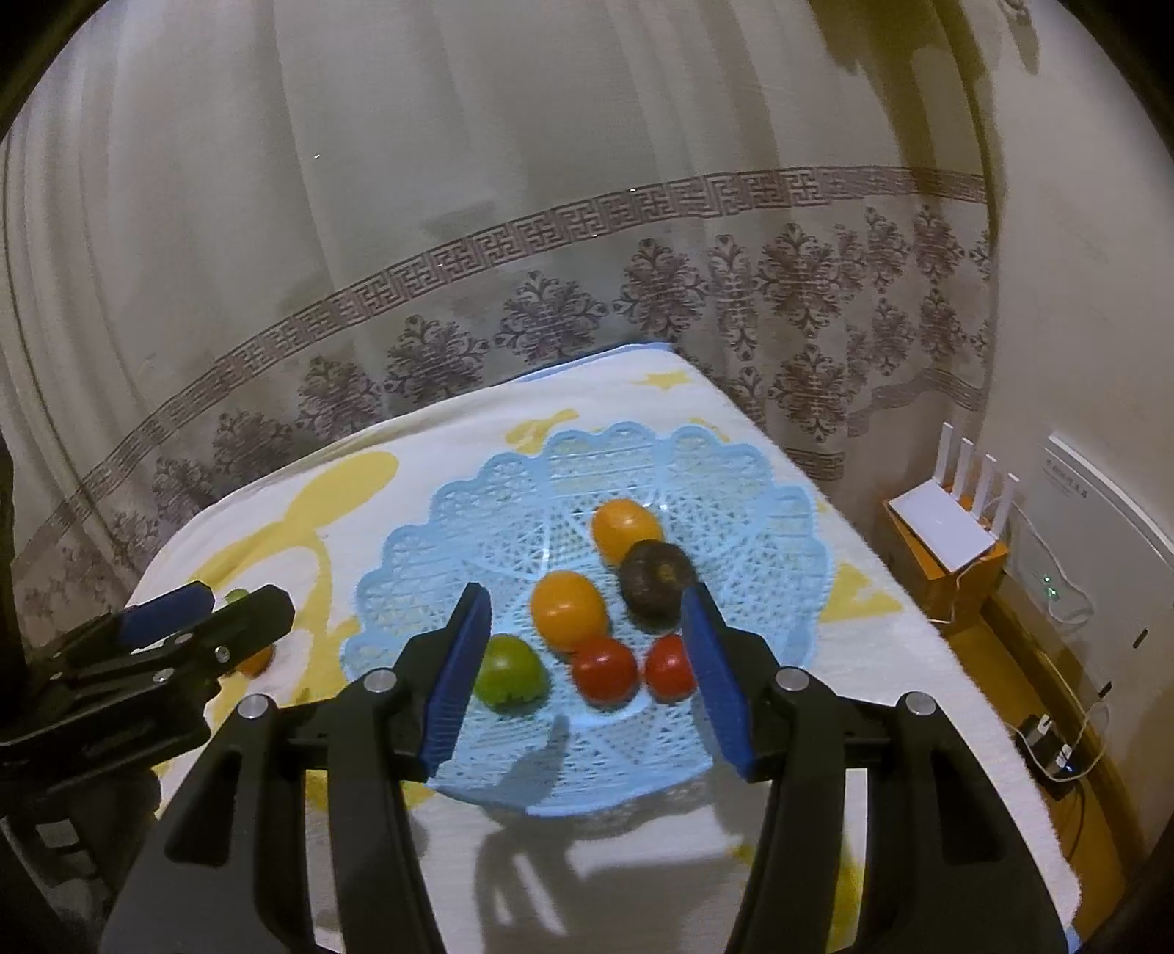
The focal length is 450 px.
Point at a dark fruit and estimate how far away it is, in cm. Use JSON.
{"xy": [655, 577], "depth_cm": 20.1}
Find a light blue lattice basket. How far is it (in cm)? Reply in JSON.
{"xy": [412, 544], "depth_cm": 23.8}
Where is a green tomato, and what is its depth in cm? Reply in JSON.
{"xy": [508, 670], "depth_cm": 18.0}
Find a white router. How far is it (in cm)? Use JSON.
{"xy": [947, 525], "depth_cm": 67.6}
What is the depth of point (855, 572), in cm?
19.9
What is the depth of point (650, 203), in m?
0.48
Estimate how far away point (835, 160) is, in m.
0.45
